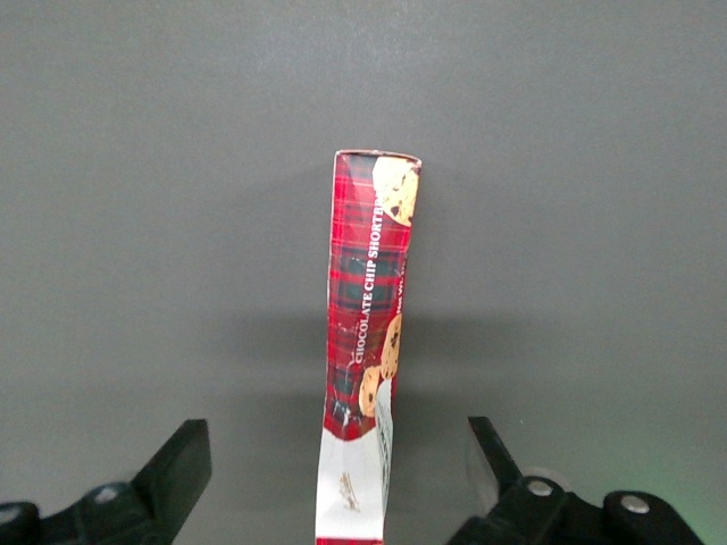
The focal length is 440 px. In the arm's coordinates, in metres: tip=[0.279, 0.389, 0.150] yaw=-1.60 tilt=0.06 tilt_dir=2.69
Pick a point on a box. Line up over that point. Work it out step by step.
Box: at (369, 307)
Spot straight below the gripper: (345, 349)
Offset right in the picture ≈ 0.012 m
Offset up in the picture ≈ 0.023 m
Picture right, in the arm's axes = (cos(yaw), sin(yaw)) = (cos(-1.60), sin(-1.60)) = (-0.029, -1.000)
Picture up, in the arm's axes = (-sin(yaw), cos(yaw)) = (1.000, -0.029)
Move = offset right × picture right + offset up × picture up = 0.012 × (-0.029, -1.000) + 0.023 × (1.000, -0.029) = (0.023, -0.013) m
New position = tip + move = (0.279, 0.389) + (0.023, -0.013) = (0.302, 0.376) m
Distance to move = √(0.023² + (-0.013)²) = 0.026 m
Lined up before the move (within 0.02 m)? 0.026 ≥ 0.02, so no
